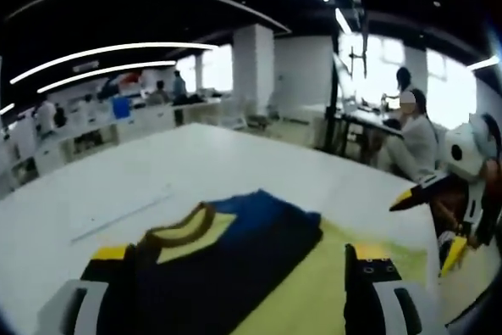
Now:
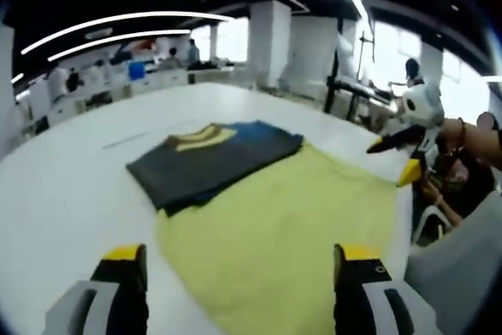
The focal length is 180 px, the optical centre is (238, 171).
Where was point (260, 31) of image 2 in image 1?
[244, 58]
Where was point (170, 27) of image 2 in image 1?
[156, 59]
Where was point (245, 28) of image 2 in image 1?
[229, 55]
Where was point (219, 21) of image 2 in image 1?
[203, 50]
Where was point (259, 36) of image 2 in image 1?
[243, 62]
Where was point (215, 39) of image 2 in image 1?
[200, 69]
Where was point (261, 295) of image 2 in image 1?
out of view
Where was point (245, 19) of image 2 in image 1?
[229, 46]
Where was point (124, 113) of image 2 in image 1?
[101, 174]
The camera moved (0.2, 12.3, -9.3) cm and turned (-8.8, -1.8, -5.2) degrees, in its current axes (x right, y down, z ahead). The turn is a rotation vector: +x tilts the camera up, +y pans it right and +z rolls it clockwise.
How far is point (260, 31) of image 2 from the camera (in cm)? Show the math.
Match in image 1: (244, 58)
Lens distortion: too large to triangulate
Depth by eye ≈ 332.7 cm
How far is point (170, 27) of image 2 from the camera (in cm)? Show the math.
Match in image 1: (156, 59)
Lens distortion: too large to triangulate
Depth by eye ≈ 436.6 cm
